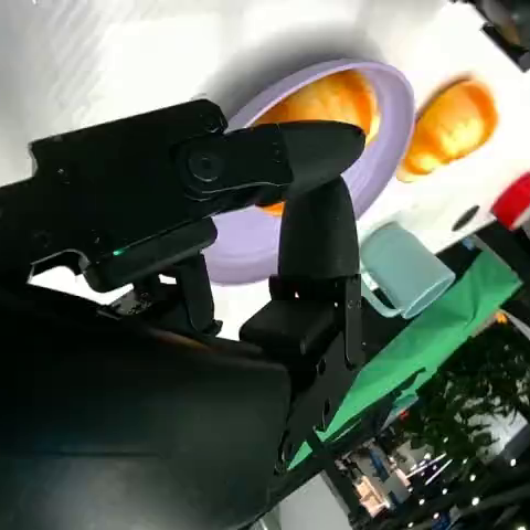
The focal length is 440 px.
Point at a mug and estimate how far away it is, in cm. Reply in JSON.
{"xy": [409, 268], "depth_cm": 49.2}
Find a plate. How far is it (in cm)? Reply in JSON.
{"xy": [388, 123], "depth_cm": 32.9}
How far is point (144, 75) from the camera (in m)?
0.20
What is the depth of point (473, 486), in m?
5.17
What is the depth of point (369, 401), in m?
1.00
